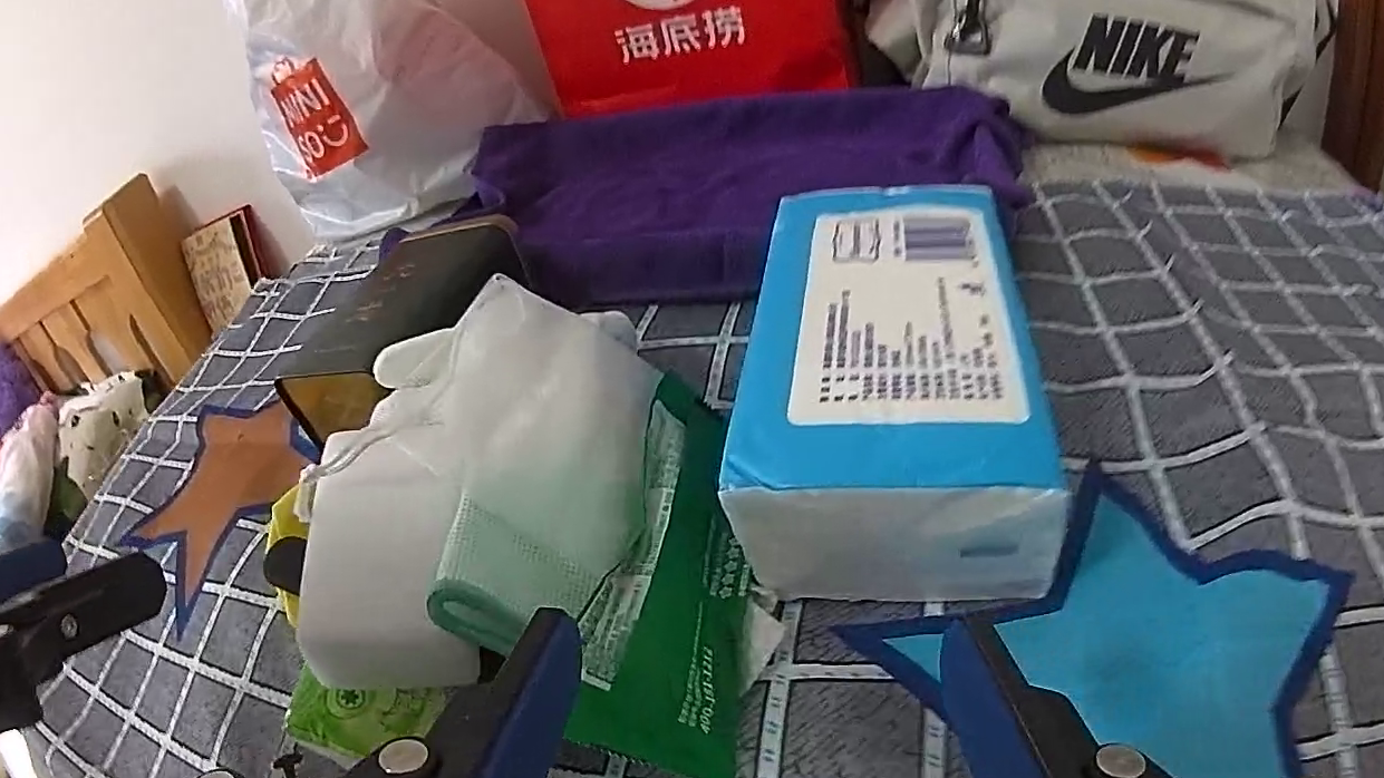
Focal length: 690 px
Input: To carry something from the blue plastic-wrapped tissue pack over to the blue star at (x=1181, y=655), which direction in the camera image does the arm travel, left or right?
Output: Right
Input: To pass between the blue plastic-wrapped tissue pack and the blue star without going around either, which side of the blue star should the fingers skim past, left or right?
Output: Left
